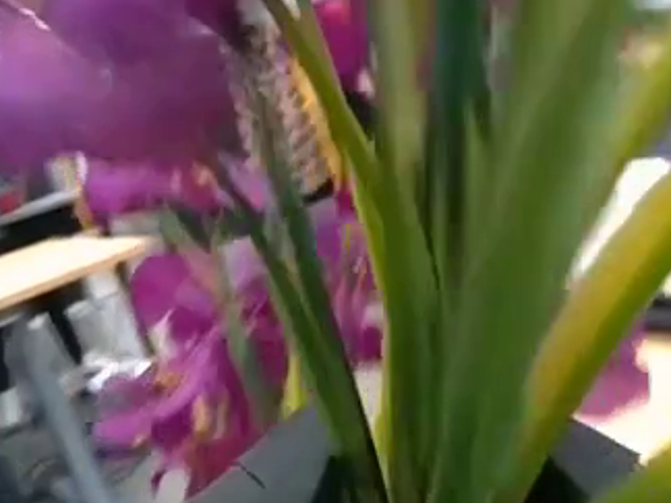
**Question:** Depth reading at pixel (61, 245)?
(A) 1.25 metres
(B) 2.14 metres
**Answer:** B

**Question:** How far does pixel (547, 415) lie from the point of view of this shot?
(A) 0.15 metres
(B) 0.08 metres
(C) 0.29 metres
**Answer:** B

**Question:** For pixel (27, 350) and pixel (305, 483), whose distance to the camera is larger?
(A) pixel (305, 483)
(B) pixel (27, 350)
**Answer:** B

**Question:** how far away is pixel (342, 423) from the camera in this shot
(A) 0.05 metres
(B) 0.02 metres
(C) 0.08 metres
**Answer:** C

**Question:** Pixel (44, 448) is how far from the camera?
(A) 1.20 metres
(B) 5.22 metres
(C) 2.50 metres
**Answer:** C

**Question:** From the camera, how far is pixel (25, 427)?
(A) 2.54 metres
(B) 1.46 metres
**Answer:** A

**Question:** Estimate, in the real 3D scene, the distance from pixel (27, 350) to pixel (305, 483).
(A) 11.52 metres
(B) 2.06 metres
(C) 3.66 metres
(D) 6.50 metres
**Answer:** B

